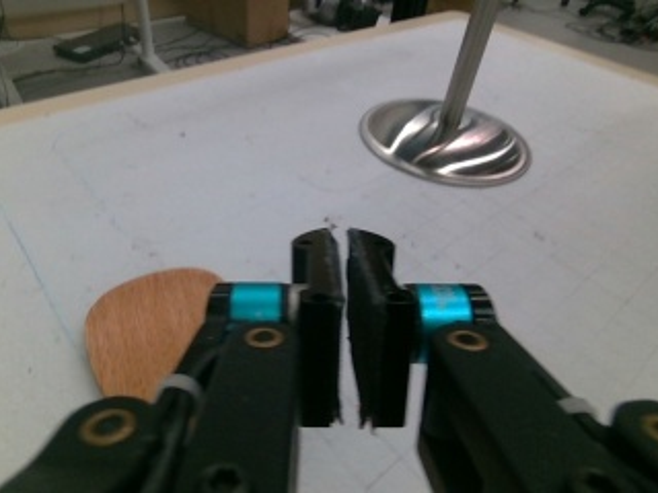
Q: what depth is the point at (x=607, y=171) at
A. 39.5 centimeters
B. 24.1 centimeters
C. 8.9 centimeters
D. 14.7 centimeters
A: A.
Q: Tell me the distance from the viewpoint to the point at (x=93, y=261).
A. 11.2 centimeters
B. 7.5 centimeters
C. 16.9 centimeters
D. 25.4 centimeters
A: D.
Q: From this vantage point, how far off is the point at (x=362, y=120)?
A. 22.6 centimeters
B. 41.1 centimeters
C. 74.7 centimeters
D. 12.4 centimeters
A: B.
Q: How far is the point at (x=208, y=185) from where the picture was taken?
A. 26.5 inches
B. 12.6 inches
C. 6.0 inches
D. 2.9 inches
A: B.
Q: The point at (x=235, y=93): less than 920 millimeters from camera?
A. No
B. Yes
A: B.
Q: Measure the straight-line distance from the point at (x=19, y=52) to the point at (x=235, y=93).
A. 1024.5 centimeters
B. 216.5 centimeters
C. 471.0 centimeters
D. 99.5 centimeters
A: B.
